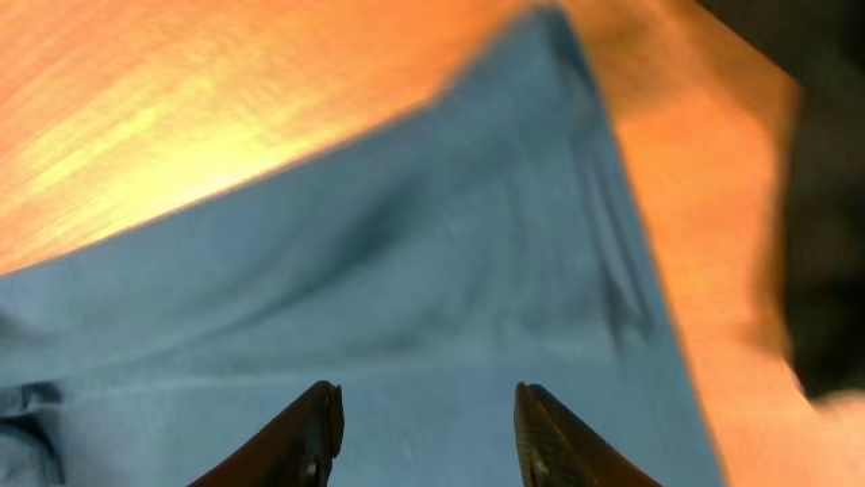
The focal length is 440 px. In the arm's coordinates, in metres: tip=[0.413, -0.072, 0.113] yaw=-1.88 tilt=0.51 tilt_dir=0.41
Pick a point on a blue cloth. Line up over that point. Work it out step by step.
Blue cloth: pixel (425, 272)
Where the gripper would land: (518, 302)
Gap right in the image ≈ -0.048 m
Gap up in the image ≈ 0.012 m
Image right, in the arm's axes = (cos(yaw), sin(yaw)) = (cos(-1.88), sin(-1.88)) = (-0.304, -0.953)
Image up, in the arm's axes = (-sin(yaw), cos(yaw)) = (0.953, -0.304)
Move = gap right · image right + gap up · image up = -0.048 · (-0.304, -0.953) + 0.012 · (0.953, -0.304) = (0.026, 0.042) m
New position = tip + move = (0.413, -0.072) + (0.026, 0.042) = (0.439, -0.030) m
Distance to move = √(0.026² + 0.042²) = 0.049 m
Lined up to begin with (within 0.02 m)? 0.049 ≥ 0.02, so no
